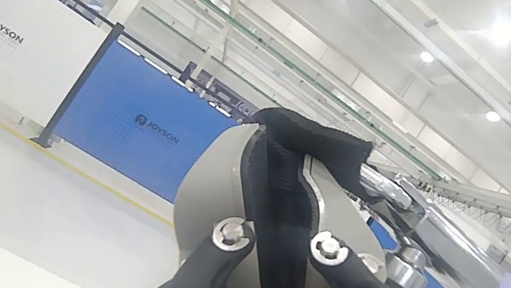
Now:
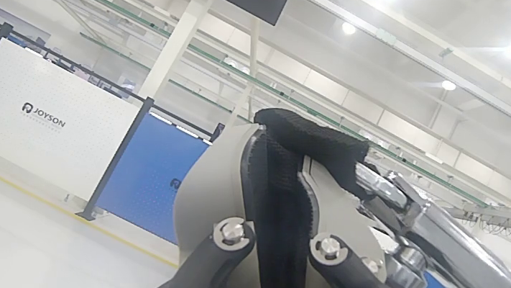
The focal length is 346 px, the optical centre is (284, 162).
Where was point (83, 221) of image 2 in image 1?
[38, 147]
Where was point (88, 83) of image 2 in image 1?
out of view
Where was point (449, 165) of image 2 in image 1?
[413, 135]
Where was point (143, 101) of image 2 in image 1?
[112, 27]
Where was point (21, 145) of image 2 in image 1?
out of view
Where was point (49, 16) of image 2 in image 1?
out of view
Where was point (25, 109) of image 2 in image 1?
out of view
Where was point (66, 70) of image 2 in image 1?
out of view
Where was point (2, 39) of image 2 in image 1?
out of view
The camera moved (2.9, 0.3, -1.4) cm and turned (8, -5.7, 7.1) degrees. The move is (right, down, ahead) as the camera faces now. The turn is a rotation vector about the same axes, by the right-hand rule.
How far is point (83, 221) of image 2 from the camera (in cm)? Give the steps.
Match in image 1: (38, 147)
Lens distortion: too large to triangulate
Estimated depth ≈ 292.2 cm
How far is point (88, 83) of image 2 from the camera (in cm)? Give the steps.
Match in image 1: out of view, so can't triangulate
Estimated depth ≈ 310.4 cm
